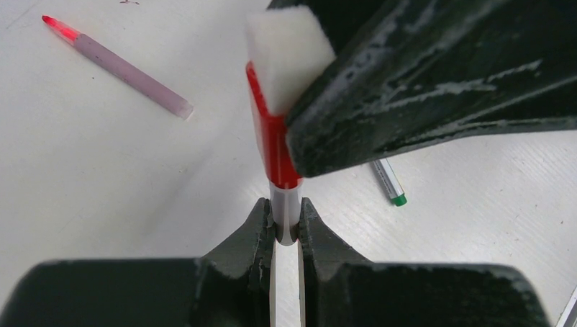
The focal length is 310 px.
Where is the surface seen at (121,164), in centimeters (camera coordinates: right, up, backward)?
(-10.6, -0.1, -20.0)

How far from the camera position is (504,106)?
0.042m

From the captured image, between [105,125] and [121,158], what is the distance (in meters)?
0.024

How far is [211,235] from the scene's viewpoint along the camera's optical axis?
0.205 m

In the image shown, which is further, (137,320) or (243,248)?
(243,248)

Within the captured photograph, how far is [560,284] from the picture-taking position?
25.4cm

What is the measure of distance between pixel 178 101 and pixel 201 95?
16 mm

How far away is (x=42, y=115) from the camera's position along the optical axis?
194 millimetres

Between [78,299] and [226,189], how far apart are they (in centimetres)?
18.0

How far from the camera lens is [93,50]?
19.5cm

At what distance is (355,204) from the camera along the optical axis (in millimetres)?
226

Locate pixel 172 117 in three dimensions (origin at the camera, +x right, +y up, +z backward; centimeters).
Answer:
(-7.7, 3.0, -20.8)

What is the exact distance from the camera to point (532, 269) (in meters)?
0.250

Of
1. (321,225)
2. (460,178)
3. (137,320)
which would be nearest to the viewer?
(137,320)

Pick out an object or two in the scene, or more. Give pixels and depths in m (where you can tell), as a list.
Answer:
- green-tipped pen (388, 180): 0.224 m
- red cap (273, 145)

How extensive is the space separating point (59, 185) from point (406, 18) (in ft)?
0.724

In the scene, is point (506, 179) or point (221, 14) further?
point (506, 179)

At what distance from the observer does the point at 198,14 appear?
21.9 cm
